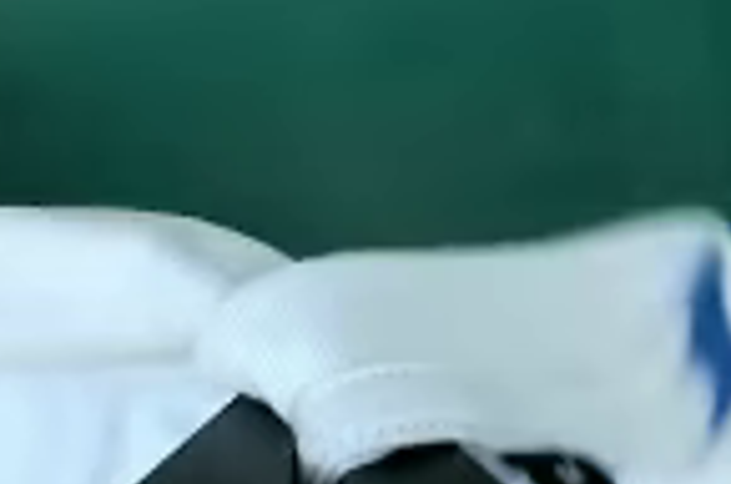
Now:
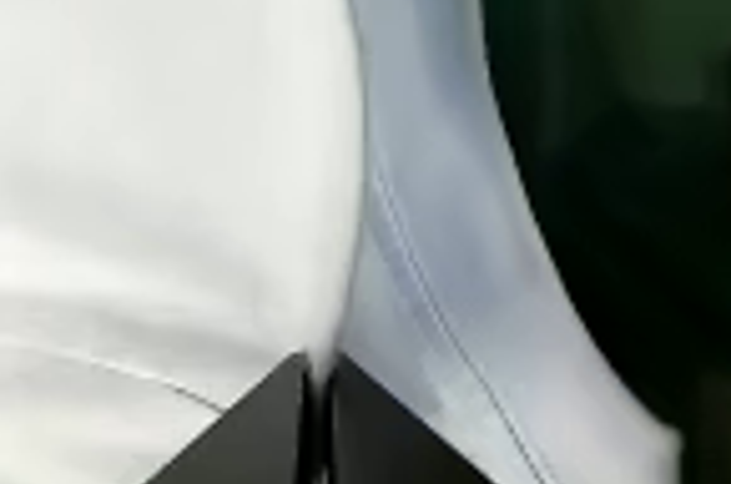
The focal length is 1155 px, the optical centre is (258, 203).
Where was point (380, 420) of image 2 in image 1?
on the gripper
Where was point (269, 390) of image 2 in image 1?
on the gripper
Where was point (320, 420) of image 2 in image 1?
on the gripper
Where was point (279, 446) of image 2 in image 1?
on the gripper
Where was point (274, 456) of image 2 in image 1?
on the gripper
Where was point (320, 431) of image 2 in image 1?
on the gripper
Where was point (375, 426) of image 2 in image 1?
on the gripper
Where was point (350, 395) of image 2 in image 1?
on the gripper
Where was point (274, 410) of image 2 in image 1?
on the gripper
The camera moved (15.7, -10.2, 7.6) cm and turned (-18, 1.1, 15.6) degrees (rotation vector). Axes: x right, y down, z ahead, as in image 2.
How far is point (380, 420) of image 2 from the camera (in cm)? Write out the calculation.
In image 1: it moves with the camera, so can't triangulate
Depth by eye ≈ 13.7 cm
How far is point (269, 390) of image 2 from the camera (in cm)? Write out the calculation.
In image 1: it moves with the camera, so can't triangulate
Depth by eye ≈ 14.8 cm
